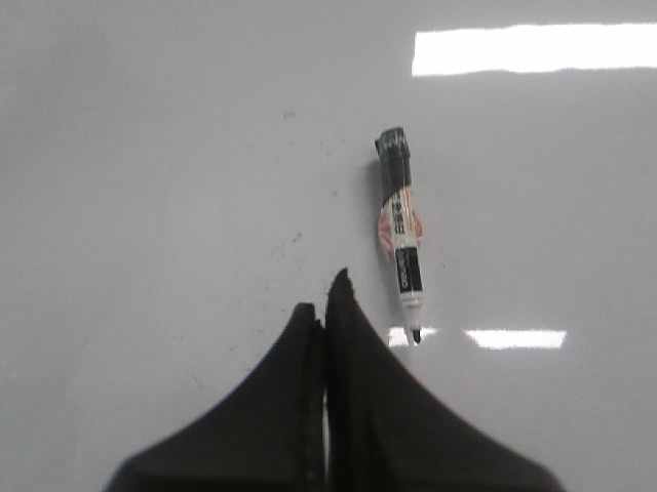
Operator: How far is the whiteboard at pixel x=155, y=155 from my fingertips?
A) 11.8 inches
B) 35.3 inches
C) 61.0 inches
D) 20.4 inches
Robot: A
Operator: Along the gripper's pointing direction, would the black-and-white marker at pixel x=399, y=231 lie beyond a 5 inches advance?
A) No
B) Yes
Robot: B
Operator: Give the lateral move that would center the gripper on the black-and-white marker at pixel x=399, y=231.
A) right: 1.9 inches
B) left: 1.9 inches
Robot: A
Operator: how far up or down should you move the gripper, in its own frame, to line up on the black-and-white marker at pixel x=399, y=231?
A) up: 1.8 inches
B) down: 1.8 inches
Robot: B
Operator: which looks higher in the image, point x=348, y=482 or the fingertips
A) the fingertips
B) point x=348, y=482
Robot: A
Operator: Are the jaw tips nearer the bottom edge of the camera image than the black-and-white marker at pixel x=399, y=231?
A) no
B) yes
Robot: B
